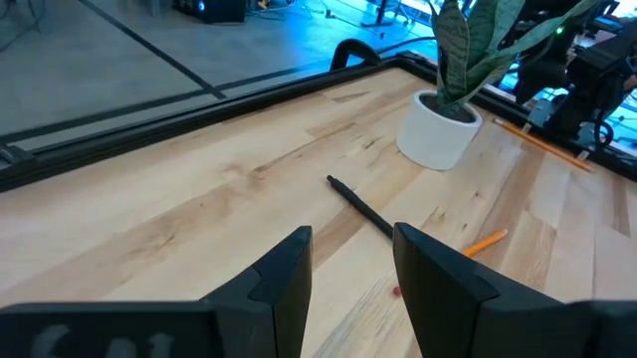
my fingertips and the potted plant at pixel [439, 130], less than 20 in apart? yes
